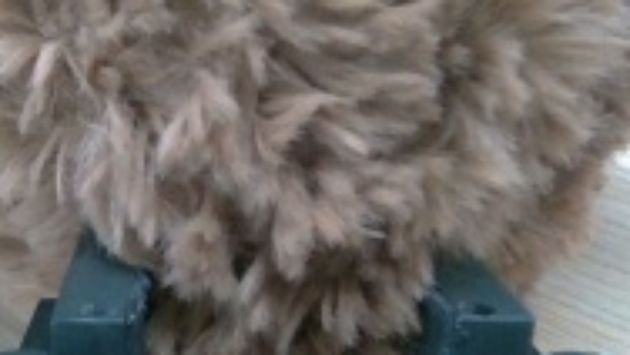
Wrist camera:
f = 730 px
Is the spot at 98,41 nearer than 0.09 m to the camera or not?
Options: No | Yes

Yes

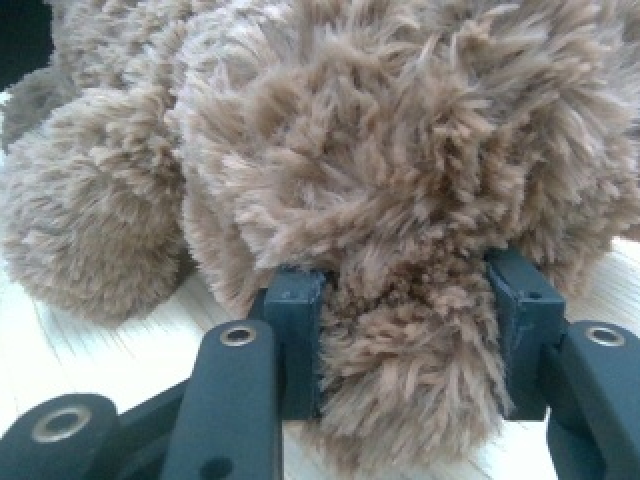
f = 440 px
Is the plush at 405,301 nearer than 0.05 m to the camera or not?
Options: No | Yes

No

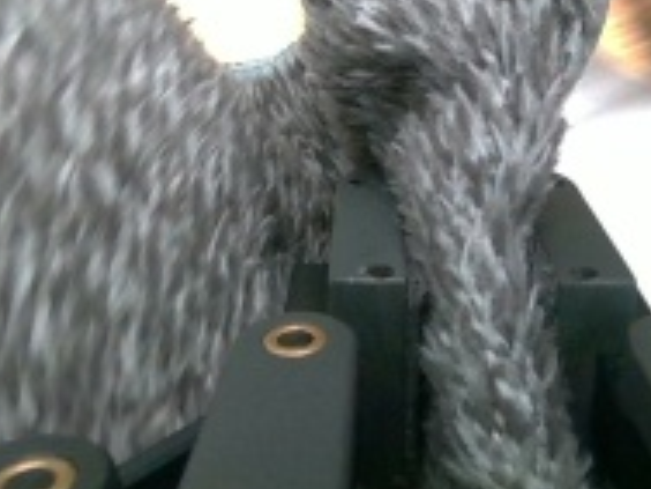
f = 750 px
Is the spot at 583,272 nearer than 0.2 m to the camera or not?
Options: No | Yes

Yes

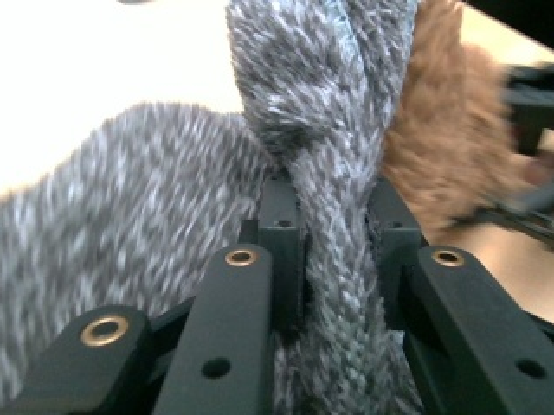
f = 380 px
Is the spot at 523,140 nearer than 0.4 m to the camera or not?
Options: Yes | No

Yes

